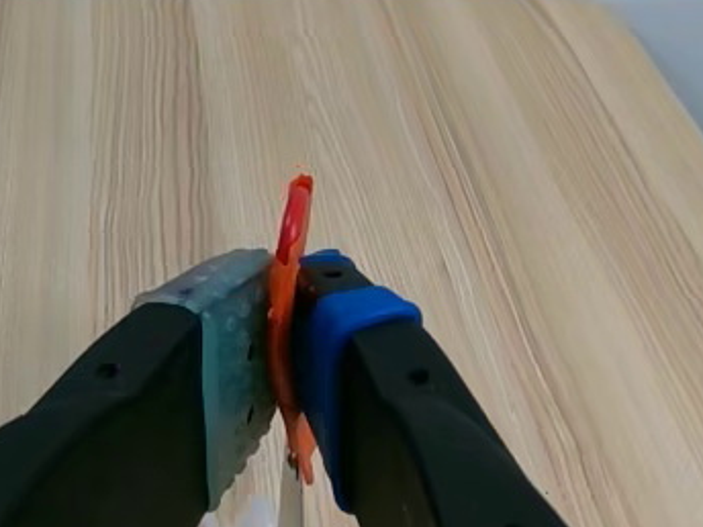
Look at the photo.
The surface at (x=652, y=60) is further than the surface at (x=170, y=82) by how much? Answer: approx. 15.7 cm
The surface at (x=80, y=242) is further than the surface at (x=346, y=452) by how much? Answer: approx. 38.2 cm
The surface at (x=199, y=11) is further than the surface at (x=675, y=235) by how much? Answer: approx. 10.5 cm
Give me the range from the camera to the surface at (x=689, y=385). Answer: approx. 47.2 cm
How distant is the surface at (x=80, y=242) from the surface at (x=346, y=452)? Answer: approx. 41.8 cm
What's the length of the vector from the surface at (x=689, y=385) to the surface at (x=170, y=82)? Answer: approx. 41.4 cm
